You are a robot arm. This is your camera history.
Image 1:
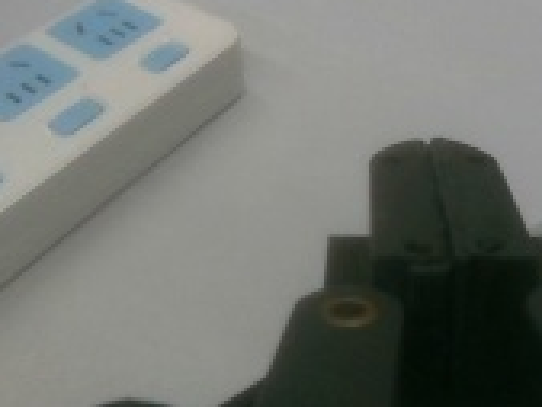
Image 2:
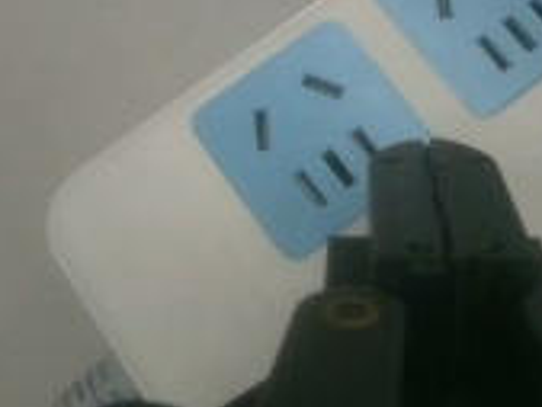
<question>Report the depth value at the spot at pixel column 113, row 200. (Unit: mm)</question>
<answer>Roughly 129 mm.</answer>
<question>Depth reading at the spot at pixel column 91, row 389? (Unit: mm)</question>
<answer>It's about 132 mm away.</answer>
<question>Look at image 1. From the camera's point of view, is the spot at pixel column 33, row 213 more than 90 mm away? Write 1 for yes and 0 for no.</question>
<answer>1</answer>
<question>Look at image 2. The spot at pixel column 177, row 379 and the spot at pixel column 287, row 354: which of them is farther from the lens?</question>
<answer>It's the spot at pixel column 177, row 379.</answer>
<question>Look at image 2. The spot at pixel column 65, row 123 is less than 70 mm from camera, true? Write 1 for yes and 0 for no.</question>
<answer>0</answer>
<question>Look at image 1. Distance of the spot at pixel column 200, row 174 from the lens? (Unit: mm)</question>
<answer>The spot at pixel column 200, row 174 sits about 267 mm away.</answer>
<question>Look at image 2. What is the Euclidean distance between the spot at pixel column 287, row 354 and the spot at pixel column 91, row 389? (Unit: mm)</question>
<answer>Best guess: 75 mm.</answer>
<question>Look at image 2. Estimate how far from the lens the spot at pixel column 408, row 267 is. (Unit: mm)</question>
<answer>It's 77 mm away.</answer>
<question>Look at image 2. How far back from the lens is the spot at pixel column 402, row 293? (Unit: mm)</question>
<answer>Estimated at 77 mm.</answer>
